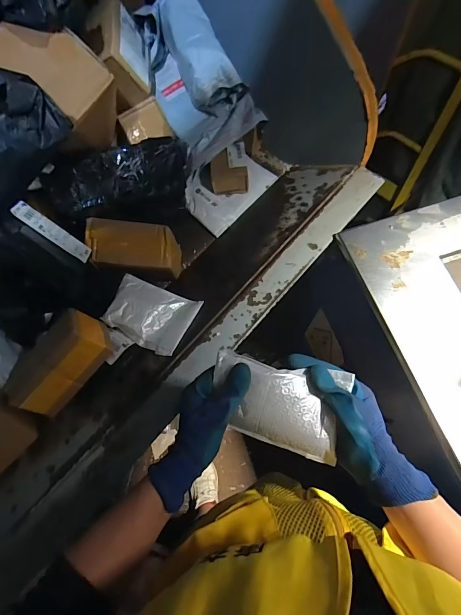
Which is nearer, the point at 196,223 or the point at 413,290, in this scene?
the point at 413,290

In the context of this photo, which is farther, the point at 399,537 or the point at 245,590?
the point at 399,537

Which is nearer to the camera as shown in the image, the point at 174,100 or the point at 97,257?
the point at 97,257

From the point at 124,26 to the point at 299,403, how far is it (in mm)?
729

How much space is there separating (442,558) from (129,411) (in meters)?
0.438

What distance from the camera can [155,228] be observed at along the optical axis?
0.661m

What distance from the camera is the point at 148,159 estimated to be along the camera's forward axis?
2.088 feet

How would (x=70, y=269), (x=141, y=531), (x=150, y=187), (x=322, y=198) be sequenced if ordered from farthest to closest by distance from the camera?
(x=322, y=198)
(x=150, y=187)
(x=70, y=269)
(x=141, y=531)

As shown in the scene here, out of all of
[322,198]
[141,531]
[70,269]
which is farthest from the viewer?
[322,198]

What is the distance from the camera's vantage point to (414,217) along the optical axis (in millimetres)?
667

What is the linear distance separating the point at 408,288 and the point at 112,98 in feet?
1.940

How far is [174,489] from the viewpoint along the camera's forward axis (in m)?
0.370

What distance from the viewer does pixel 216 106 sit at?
2.330ft

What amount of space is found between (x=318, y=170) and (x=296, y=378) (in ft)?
1.825

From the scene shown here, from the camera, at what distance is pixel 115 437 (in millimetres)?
515

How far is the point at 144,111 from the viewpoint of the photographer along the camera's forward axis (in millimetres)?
681

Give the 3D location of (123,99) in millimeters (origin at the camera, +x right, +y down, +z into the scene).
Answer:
(-209, -401, 695)

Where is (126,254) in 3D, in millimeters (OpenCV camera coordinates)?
(-198, -99, 660)

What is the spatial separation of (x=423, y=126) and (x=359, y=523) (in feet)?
4.936

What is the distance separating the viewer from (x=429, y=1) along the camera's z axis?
3.755 feet

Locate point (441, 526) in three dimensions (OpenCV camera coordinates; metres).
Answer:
(0.215, 0.223, 0.330)

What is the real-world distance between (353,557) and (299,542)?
0.044 meters

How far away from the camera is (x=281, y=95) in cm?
85.6
